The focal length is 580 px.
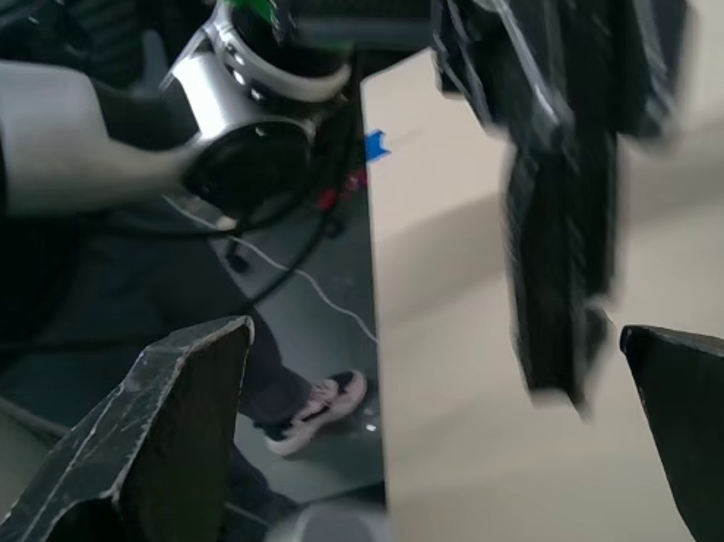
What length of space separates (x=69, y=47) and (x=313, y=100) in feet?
3.057

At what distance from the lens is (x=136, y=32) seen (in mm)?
1071

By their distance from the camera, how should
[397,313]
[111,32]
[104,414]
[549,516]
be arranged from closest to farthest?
1. [104,414]
2. [549,516]
3. [397,313]
4. [111,32]

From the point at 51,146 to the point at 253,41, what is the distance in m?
0.098

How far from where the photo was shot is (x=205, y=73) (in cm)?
27.6

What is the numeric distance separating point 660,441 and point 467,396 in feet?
0.701

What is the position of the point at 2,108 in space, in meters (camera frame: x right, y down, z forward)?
(-0.149, -0.067, 0.247)

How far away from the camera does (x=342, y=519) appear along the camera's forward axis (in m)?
0.397

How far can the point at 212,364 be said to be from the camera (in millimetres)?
85

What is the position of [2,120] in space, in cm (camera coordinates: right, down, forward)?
(-14.8, -6.2, 24.6)

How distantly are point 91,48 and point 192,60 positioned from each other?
0.900 m

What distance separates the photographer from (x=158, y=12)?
1090mm

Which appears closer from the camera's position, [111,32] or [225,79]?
[225,79]

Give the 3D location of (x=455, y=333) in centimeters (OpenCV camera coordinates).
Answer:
(5.4, 3.7, 32.8)

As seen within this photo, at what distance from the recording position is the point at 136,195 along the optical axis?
0.287 m

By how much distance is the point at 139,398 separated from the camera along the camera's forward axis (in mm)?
70

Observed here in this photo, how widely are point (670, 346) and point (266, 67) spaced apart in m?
0.223

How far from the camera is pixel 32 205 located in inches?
10.35

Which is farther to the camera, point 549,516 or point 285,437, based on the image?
point 285,437

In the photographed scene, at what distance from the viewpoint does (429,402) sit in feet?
1.012

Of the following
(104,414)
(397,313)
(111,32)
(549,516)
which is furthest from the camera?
(111,32)

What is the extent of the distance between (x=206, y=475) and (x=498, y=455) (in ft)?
0.712

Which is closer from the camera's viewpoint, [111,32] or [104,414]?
[104,414]
